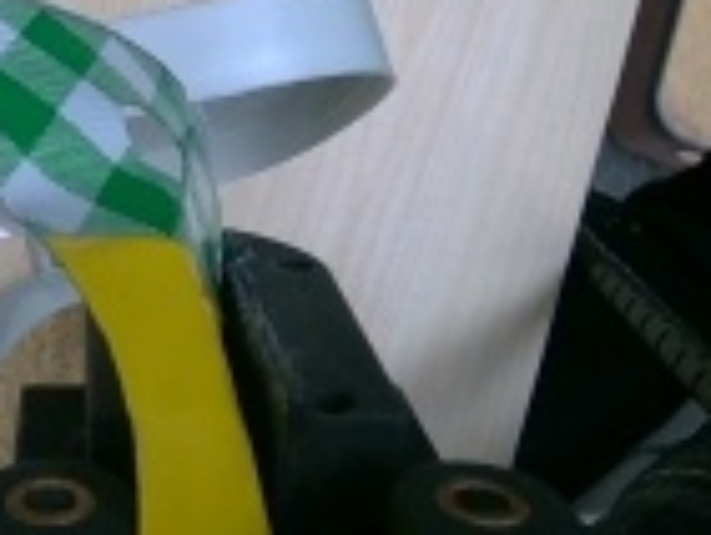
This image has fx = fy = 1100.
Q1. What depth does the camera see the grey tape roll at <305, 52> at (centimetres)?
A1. around 13 cm

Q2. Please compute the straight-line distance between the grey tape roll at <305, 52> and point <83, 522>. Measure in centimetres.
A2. around 7 cm

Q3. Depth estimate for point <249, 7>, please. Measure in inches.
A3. around 5 in

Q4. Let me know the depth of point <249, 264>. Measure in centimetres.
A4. around 11 cm

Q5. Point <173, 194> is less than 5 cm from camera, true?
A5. no

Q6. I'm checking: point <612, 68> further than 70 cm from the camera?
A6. no

